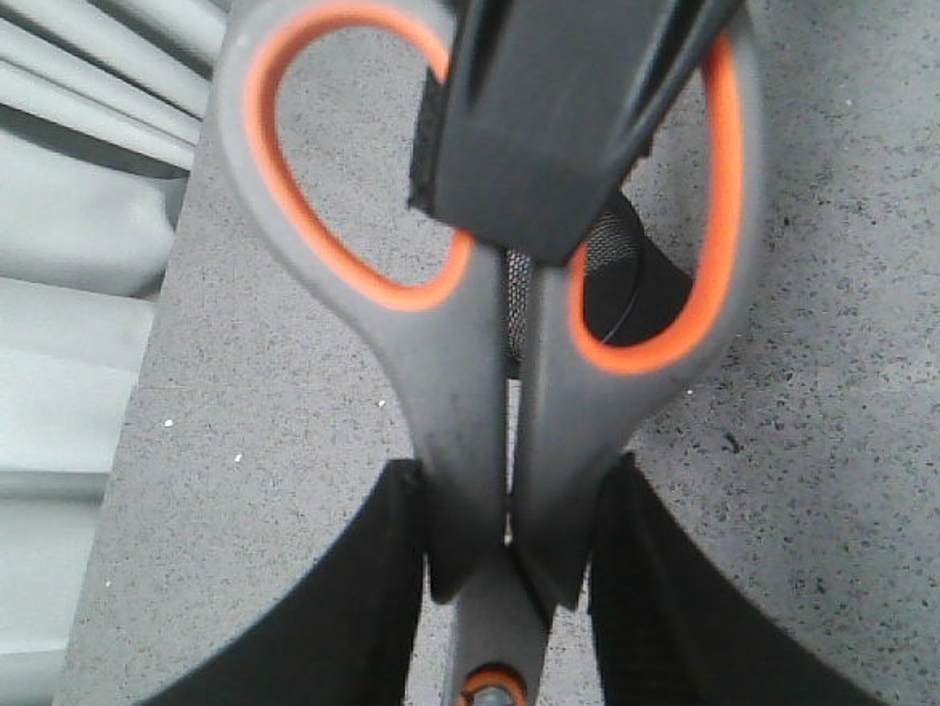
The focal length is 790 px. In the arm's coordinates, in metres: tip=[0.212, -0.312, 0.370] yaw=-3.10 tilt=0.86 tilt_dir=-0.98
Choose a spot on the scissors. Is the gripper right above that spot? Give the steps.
Scissors: pixel (505, 554)
Where the gripper would land: (512, 523)
Offset right in the image ≈ 0.002 m
Offset up in the image ≈ -0.004 m
Image right, in the arm's axes = (cos(yaw), sin(yaw)) = (cos(-3.10), sin(-3.10)) = (-0.999, -0.042)
Image up, in the arm's axes = (-sin(yaw), cos(yaw)) = (0.042, -0.999)
Move = offset right × image right + offset up × image up = 0.002 × (-0.999, -0.042) + (-0.004) × (0.042, -0.999) = (-0.002, 0.004) m
Goal = tip + move = (0.212, -0.312) + (-0.002, 0.004) = (0.210, -0.308) m
Distance to move = √((-0.002)² + 0.004²) = 0.004 m
Lined up (within 0.02 m)? 0.004 < 0.02, so yes
